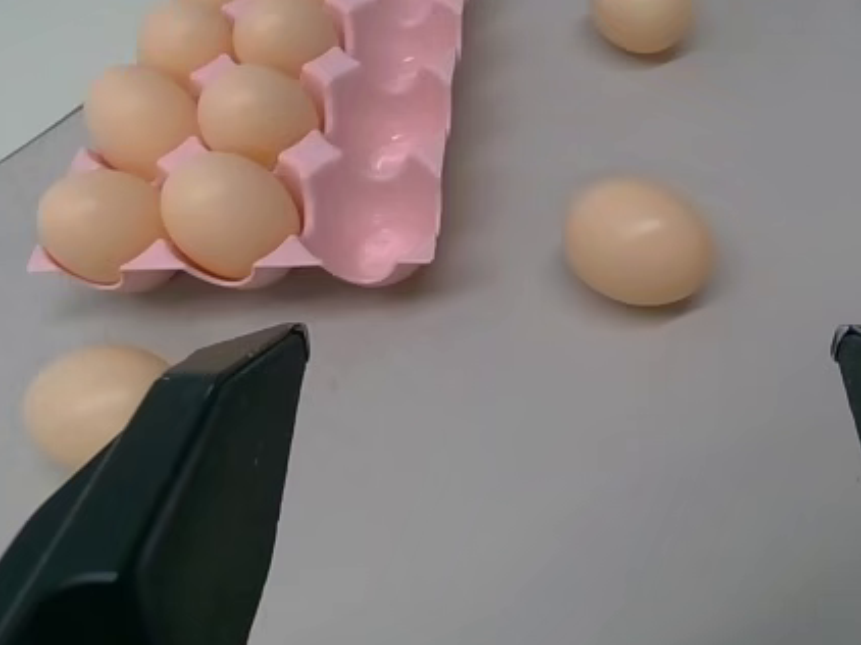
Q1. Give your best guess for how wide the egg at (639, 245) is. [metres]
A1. approx. 0.045 m

